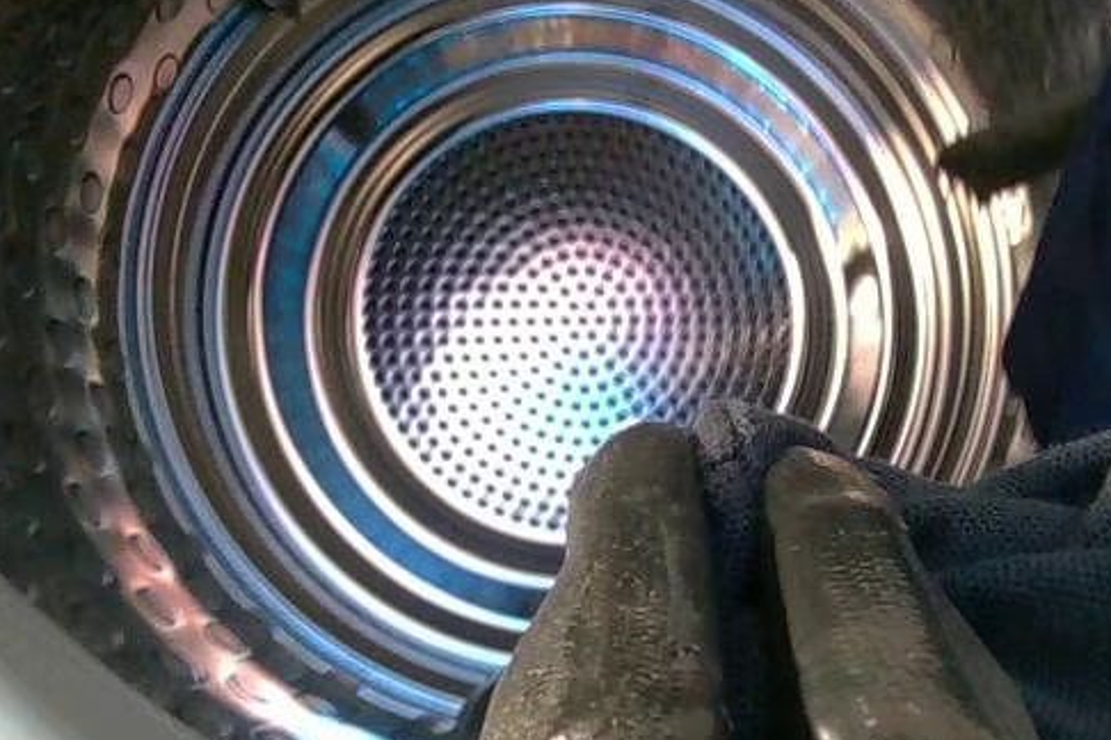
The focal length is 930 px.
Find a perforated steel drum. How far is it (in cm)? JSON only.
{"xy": [574, 167], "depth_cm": 63.5}
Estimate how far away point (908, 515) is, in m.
0.095
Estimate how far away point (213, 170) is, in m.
0.553
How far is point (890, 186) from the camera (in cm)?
61.8
